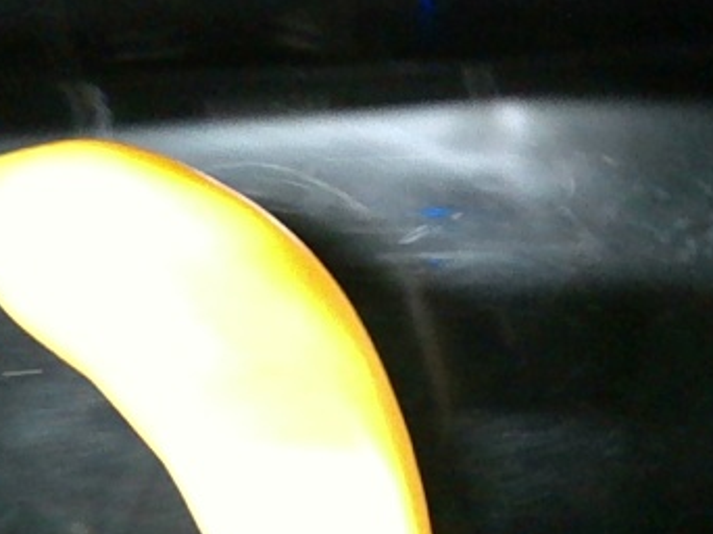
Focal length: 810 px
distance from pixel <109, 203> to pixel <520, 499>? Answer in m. roughly 0.118 m
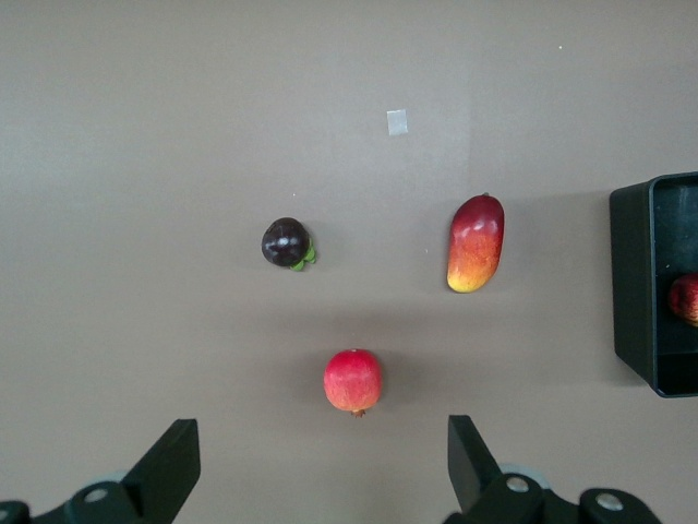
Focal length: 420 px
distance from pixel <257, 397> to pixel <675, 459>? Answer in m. roughly 0.573 m
